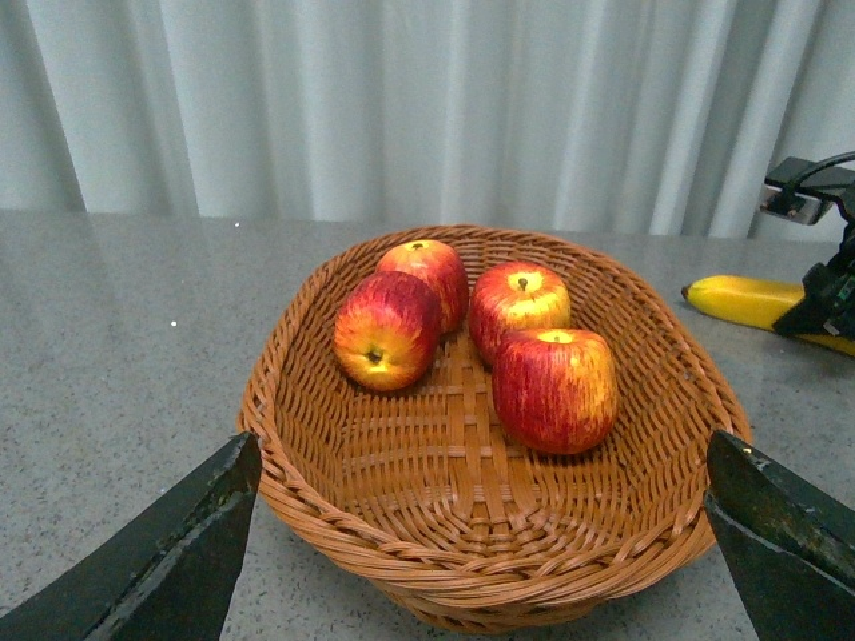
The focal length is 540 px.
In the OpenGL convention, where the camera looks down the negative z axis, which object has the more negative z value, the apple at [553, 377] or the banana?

the banana

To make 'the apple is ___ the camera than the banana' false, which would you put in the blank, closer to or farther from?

farther from

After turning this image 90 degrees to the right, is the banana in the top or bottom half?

bottom

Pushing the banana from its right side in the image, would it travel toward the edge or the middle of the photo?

the middle

